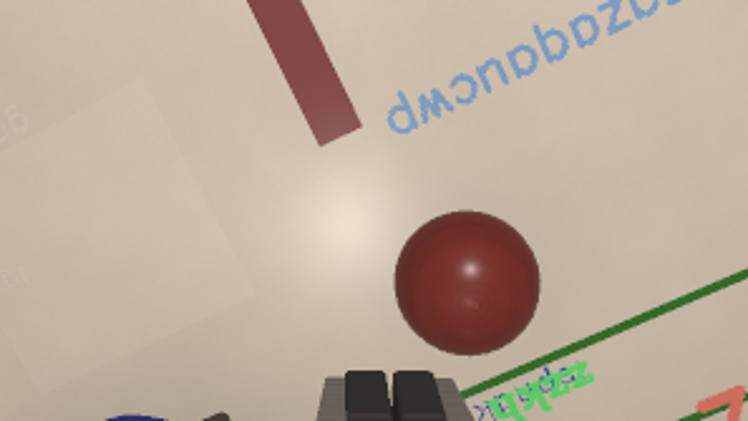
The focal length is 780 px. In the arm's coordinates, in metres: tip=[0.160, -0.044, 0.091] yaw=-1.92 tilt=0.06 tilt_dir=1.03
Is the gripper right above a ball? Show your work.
Ball: pixel (467, 283)
Where the gripper would land: (383, 257)
Gap right in the picture: about 0.022 m
Gap up in the picture: about 0.004 m
Picture right, in the arm's axes = (cos(yaw), sin(yaw)) = (cos(-1.92), sin(-1.92)) = (-0.342, -0.940)
Picture up, in the arm's axes = (-sin(yaw), cos(yaw)) = (0.940, -0.342)
Move = gap right * picture right + gap up * picture up = 0.022 * (-0.342, -0.940) + 0.004 * (0.940, -0.342) = (-0.004, -0.022) m
New position = tip + move = (0.160, -0.044) + (-0.004, -0.022) = (0.156, -0.066) m
Length of the move = sqrt((-0.004)^2 + (-0.022)^2) = 0.022 m
Lined up (within 0.02 m)? 0.022 >= 0.02, so no
